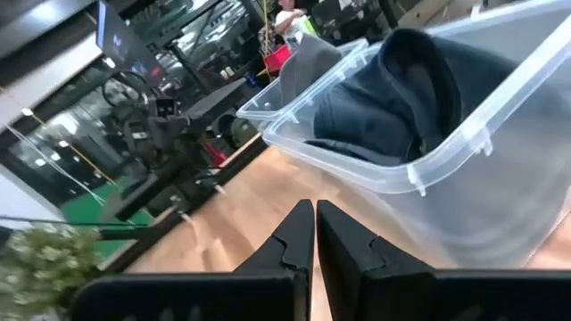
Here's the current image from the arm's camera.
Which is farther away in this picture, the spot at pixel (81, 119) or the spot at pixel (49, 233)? spot at pixel (81, 119)
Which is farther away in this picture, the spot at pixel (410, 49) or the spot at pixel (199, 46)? spot at pixel (199, 46)
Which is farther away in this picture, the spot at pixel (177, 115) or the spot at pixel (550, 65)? spot at pixel (177, 115)
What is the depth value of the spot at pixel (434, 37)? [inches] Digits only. 10.1
